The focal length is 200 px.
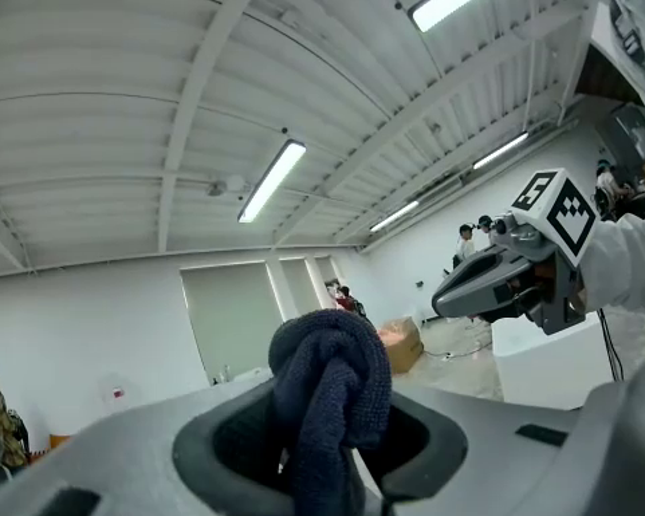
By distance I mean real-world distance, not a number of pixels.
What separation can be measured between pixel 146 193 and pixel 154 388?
7.073 feet

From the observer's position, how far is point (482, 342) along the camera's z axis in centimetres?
231.4

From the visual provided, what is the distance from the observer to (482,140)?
2551 millimetres

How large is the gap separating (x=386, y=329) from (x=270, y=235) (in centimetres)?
263.4

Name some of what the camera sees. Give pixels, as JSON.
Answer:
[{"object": "dark cloth", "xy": [323, 394]}]

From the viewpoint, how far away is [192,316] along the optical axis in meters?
2.391

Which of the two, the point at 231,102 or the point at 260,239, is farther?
the point at 260,239

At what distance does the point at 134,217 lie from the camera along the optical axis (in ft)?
5.699

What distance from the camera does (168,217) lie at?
5.937ft

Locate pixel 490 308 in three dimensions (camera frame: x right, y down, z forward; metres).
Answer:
(0.164, 0.047, 0.162)

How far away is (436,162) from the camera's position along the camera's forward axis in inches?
121.79

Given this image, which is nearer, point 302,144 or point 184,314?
point 302,144

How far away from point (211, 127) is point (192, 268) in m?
2.081

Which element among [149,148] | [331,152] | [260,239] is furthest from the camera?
[260,239]

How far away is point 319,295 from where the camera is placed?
4135 mm

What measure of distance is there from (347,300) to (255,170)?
2.998m

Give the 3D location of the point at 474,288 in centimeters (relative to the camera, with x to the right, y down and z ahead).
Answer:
(14.7, 2.8, 17.0)

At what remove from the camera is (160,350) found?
1.885 m
